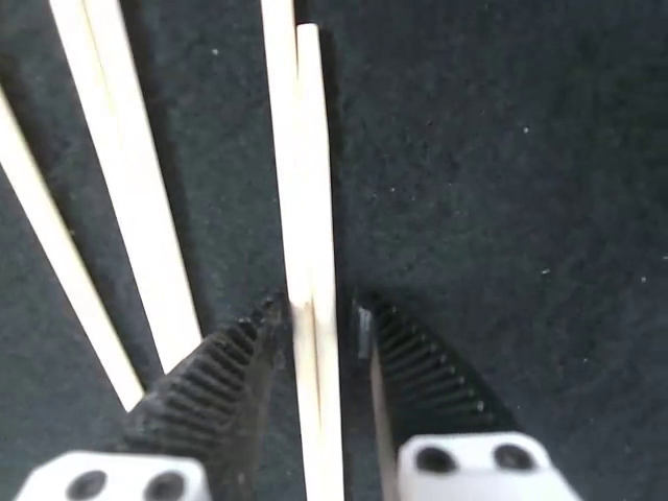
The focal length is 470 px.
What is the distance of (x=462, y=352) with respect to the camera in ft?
0.43

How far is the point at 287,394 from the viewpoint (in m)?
0.13

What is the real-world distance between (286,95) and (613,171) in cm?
7.9

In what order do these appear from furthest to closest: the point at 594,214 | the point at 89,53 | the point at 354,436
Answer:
1. the point at 354,436
2. the point at 594,214
3. the point at 89,53

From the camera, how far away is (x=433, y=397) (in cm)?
9.2

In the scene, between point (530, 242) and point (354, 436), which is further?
point (354, 436)

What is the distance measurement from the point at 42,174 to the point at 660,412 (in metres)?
0.18

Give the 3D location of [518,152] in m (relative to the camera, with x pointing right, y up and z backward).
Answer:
(0.044, 0.021, -0.110)

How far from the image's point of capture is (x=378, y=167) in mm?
110

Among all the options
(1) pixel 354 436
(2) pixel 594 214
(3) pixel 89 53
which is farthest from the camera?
(1) pixel 354 436

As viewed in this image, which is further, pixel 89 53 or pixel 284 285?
pixel 284 285

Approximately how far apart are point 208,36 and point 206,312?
0.217 ft

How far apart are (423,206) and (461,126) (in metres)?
0.02

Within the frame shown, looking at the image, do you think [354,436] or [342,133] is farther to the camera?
[354,436]

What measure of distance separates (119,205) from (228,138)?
3.0 cm

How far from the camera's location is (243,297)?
0.12m

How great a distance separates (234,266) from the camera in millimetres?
118

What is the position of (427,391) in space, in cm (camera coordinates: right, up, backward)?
(1.9, -2.9, -9.3)

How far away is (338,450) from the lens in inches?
5.58

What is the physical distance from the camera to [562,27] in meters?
0.10

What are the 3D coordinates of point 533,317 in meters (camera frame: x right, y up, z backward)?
(0.055, -0.020, -0.128)

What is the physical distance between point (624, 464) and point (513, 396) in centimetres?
5.1

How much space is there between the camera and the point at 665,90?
106mm
